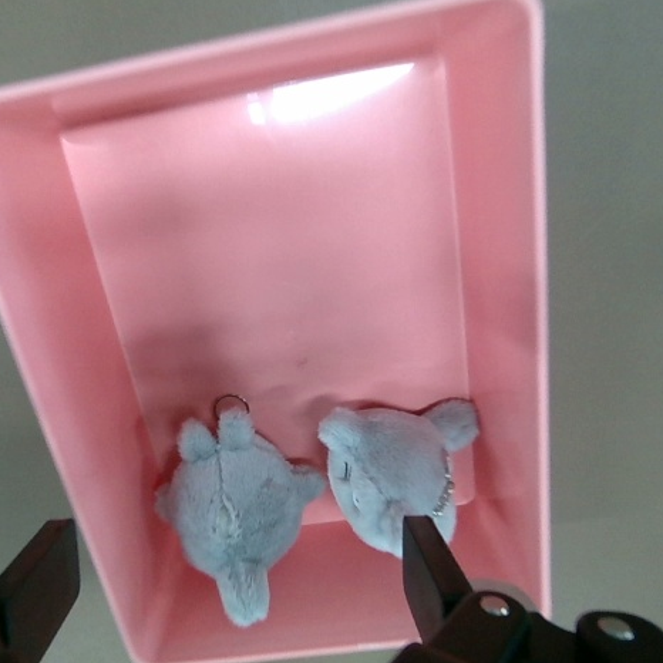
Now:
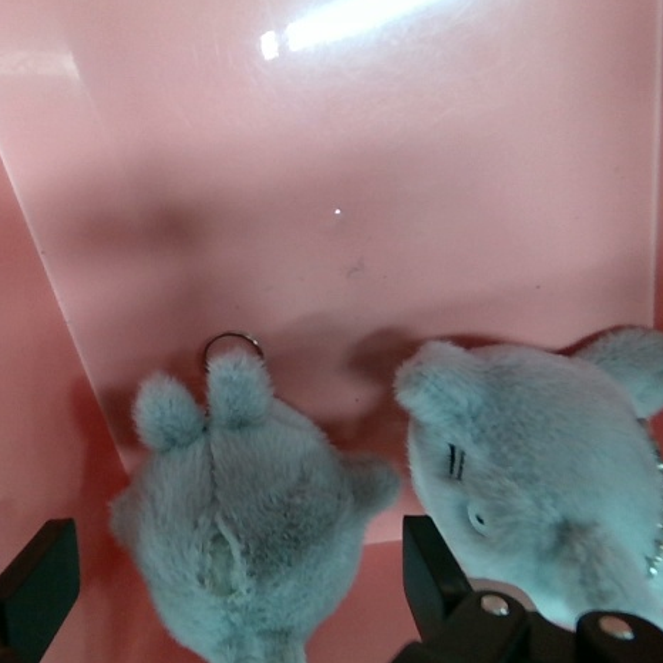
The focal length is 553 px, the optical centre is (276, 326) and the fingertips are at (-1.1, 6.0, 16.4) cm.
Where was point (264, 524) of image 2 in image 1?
[248, 502]
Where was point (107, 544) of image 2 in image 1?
[152, 517]
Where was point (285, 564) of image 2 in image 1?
[257, 523]
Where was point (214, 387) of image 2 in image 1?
[222, 428]
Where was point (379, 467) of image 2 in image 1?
[312, 474]
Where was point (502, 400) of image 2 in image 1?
[369, 440]
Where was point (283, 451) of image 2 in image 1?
[258, 464]
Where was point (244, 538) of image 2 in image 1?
[237, 508]
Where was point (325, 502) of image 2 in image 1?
[280, 492]
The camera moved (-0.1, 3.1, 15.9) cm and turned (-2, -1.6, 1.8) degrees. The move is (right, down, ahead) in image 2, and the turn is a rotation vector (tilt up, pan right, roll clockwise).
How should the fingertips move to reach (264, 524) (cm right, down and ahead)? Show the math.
Same point in image 1: (248, 502)
Lens distortion: small
Corrected for the turn = (248, 502) rotated by (2, 1.6, -1.8) degrees = (269, 481)
Disparity in y = 481 - 524 = -43 px
Pixels from centre = 481 - 326 = 155 px
Depth = (focal length · move down - pixels from centre · move ahead) / disparity = (553 · 3.1 - 155 · 15.9) / (-43) = (1714.3 - 2464.5) / (-43) = -750.2 / (-43) = 17.4 cm
Right of the camera = (x - centre x) · depth / focal length = (264 - 276) · 17.4 / 553 = -0.4 cm
Down from the camera = (y - centre y) · depth / focal length = (524 - 326) · 17.4 / 553 = 6.2 cm
From the fingertips = (right, down, depth) - fingertips = (-0.4, 6.2, 17.4) - (-1.1, 6.0, 16.4) = (0.7, 0.2, 1.0) cm
Between the fingers? maybe
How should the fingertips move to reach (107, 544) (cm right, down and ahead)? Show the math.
Same point in image 1: (152, 517)
Lens distortion: small
Corrected for the turn = (152, 517) rotated by (2, 1.6, -1.8) degrees = (175, 498)
Disparity in x = 175 - 107 = 68 px
Pixels from centre = 175 - 276 = -101 px
Depth = (focal length · move right - pixels from centre · move ahead) / disparity = (553 · (-0.1) - (-101) · 15.9) / 68 = (-55.3 - (-1605.9)) / 68 = 1550.6 / 68 = 22.8 cm
Right of the camera = (x - centre x) · depth / focal length = (107 - 276) · 22.8 / 553 = -7.0 cm
Down from the camera = (y - centre y) · depth / focal length = (544 - 326) · 22.8 / 553 = 9.0 cm
From the fingertips = (right, down, depth) - fingertips = (-7.0, 9.0, 22.8) - (-1.1, 6.0, 16.4) = (-5.9, 3.0, 6.4) cm
Between the fingers? no
